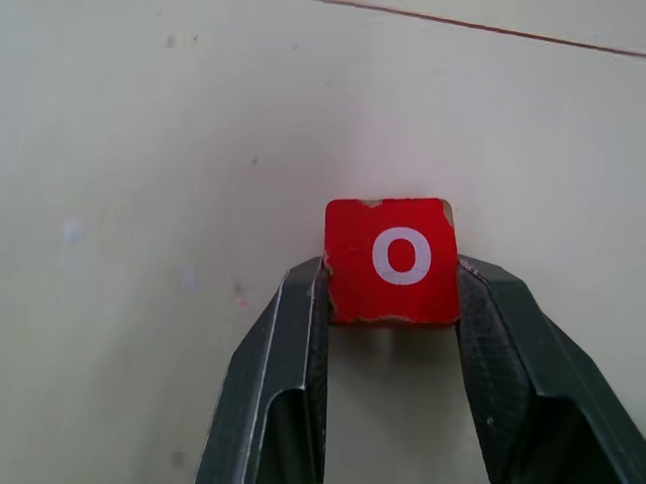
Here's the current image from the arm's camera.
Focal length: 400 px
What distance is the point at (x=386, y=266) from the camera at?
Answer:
About 9.4 centimetres
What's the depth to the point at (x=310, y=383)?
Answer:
About 6.2 centimetres
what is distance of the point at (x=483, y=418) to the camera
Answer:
About 7.4 centimetres
